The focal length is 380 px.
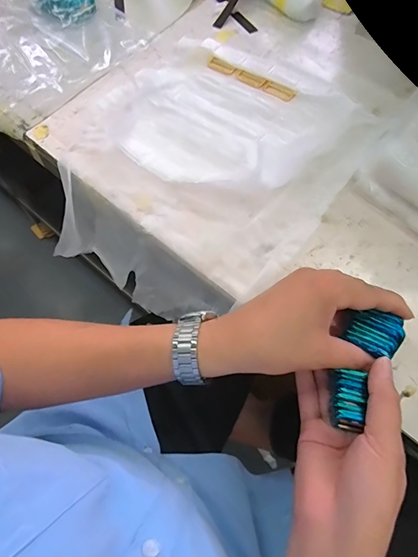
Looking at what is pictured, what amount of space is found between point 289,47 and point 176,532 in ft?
2.060

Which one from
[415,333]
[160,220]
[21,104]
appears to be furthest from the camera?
[21,104]

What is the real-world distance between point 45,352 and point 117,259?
0.702ft

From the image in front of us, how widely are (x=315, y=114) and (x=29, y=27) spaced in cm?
42.0

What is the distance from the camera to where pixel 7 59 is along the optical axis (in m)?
0.497

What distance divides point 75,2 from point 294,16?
349 millimetres

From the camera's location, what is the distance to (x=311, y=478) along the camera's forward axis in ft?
0.959

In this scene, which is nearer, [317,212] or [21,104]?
[317,212]

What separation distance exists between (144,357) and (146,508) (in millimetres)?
105

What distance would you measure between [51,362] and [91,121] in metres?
0.341

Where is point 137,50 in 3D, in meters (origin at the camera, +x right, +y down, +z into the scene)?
(-0.109, -0.348, 0.569)

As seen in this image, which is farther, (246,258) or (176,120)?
(176,120)

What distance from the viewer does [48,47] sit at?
0.559 m

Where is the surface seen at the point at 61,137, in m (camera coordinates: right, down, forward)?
(-0.197, -0.187, 0.499)

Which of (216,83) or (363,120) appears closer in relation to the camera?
(363,120)

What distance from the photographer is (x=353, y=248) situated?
0.431 meters

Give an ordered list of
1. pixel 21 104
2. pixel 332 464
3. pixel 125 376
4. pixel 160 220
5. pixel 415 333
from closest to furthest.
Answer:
pixel 332 464 < pixel 125 376 < pixel 415 333 < pixel 160 220 < pixel 21 104

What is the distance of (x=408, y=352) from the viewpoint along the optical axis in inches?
15.18

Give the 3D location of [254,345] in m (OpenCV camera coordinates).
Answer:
(0.035, 0.052, 0.297)

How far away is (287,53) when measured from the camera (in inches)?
22.32

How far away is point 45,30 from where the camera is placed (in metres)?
0.559

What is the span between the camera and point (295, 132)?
0.483 meters

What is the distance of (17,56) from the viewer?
1.671 ft
